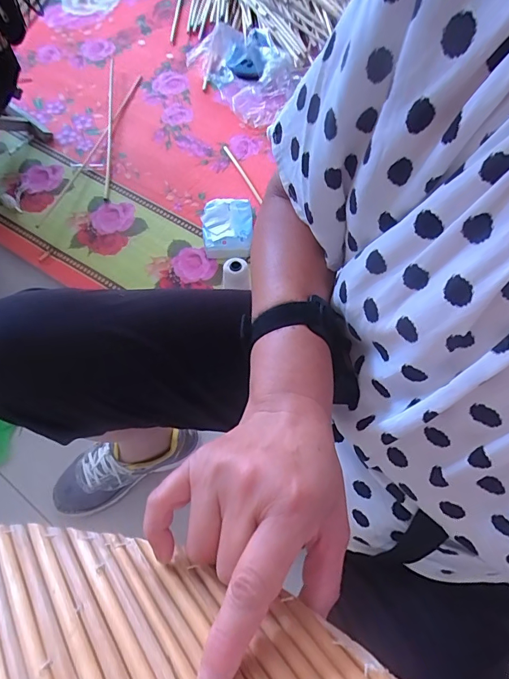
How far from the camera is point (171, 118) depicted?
1.129 metres

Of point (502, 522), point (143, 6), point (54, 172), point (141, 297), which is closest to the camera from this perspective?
point (502, 522)

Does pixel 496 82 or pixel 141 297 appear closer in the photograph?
pixel 496 82

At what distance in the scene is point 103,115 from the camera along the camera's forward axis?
1.118 meters

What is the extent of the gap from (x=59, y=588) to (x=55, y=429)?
15.7 cm

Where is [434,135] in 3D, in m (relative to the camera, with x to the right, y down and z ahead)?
(0.094, -0.107, 0.217)

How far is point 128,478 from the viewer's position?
26.33 inches

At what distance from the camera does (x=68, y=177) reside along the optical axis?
1013 mm

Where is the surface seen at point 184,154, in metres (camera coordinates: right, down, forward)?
(-0.180, -0.472, 1.053)

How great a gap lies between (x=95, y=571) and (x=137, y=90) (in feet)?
4.141

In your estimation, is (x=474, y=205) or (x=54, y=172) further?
(x=54, y=172)

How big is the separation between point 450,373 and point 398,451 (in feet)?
0.269

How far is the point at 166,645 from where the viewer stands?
0.186 metres

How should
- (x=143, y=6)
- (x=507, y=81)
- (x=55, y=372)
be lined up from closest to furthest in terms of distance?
(x=507, y=81) < (x=55, y=372) < (x=143, y=6)

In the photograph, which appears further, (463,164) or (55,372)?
(55,372)

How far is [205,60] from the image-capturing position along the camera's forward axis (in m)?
1.169

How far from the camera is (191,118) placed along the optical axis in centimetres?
114.0

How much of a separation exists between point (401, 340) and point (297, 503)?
0.121 m

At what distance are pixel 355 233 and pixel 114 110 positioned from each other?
107.3 centimetres

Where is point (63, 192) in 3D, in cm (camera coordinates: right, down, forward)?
(-45.7, -35.0, 98.2)

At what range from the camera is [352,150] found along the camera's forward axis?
27.9cm

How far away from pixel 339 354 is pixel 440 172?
0.526 feet

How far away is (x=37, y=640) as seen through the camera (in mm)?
189
